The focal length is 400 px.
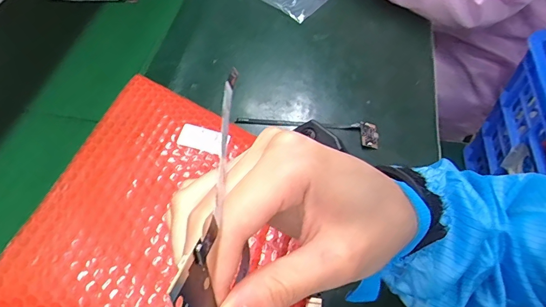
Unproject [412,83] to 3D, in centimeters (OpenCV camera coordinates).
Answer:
(18.3, -9.2, 51.9)

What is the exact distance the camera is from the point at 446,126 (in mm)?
793

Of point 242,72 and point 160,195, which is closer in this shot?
point 160,195

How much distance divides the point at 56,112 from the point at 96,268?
275 mm

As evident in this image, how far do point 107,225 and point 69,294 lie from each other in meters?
0.063

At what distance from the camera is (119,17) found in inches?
24.32

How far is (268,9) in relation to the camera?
0.627 metres

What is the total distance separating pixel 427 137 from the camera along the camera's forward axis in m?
0.482

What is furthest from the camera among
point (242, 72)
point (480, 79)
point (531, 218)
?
point (480, 79)

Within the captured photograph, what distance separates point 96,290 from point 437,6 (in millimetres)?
543

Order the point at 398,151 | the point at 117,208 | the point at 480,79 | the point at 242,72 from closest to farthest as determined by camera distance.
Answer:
the point at 117,208 < the point at 398,151 < the point at 242,72 < the point at 480,79

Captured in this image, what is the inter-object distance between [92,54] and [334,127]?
0.365 meters

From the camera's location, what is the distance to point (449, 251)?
272mm

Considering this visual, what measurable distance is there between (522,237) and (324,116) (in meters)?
0.276

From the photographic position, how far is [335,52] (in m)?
0.572

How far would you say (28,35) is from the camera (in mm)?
627

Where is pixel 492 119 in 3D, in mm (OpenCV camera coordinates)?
(346, -53, 624)

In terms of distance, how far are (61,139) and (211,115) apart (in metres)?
0.195

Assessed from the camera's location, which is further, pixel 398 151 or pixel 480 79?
pixel 480 79

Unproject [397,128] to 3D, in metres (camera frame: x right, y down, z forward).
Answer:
(0.156, -0.032, 0.498)

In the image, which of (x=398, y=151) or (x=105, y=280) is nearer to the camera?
(x=105, y=280)

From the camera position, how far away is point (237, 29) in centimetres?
59.4

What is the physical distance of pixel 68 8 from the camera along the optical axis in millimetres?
669
